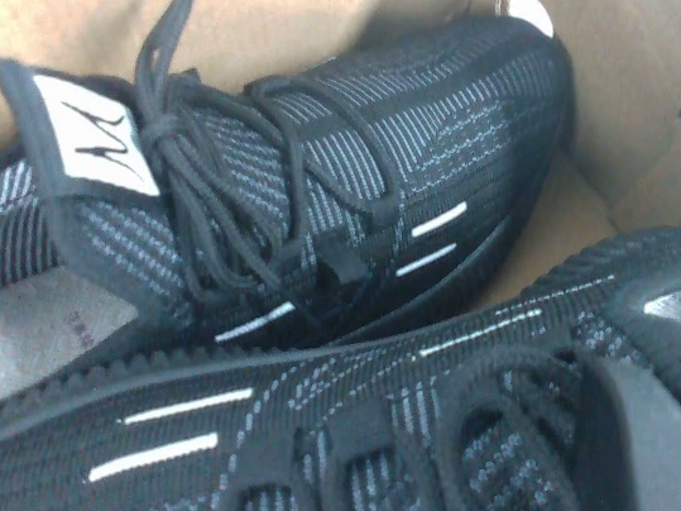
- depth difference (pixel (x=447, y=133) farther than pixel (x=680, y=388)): 128 millimeters
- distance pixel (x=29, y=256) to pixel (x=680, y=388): 199 millimeters
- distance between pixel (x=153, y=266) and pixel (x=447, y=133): 104 millimeters
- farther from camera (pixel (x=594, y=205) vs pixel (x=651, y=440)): Pixel (x=594, y=205)
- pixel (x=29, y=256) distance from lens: 243 millimeters
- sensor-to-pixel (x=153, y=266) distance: 176 millimeters
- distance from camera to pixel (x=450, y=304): 259 millimeters
